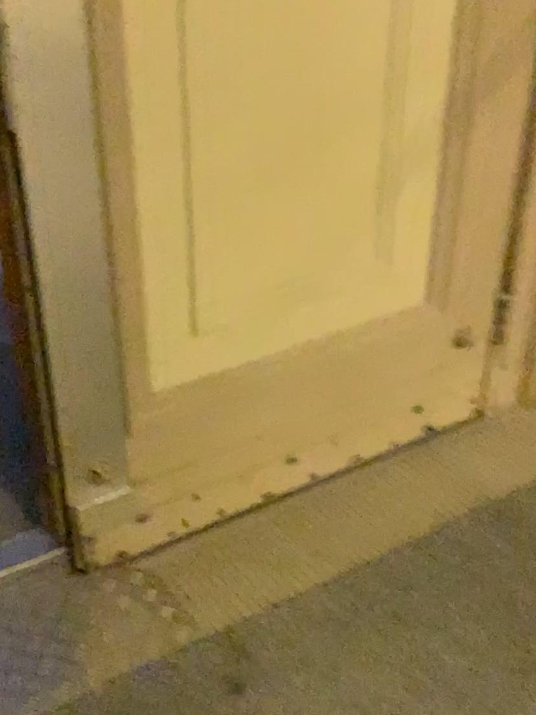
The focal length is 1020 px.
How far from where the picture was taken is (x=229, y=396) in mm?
2097

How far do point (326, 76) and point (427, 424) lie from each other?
0.95 meters

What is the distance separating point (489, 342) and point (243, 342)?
0.75 m

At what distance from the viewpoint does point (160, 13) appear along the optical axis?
1.66m

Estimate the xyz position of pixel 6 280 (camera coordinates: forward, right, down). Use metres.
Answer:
(1.74, -0.45, -0.13)

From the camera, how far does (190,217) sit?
1.86 meters

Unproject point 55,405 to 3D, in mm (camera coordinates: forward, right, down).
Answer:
(1882, -394, 90)

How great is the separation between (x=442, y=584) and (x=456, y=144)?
906mm

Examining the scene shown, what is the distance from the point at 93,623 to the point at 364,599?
0.53 m

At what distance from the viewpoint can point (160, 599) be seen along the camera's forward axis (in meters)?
2.01

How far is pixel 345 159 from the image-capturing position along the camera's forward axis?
6.61 feet

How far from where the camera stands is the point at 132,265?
1821 mm

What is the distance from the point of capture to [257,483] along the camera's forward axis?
224cm

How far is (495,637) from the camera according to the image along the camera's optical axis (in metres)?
1.93

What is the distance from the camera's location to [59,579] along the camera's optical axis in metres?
2.03

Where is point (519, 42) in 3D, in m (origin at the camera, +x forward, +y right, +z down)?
(2.14, 0.51, -0.64)

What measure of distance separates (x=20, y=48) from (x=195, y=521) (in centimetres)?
106
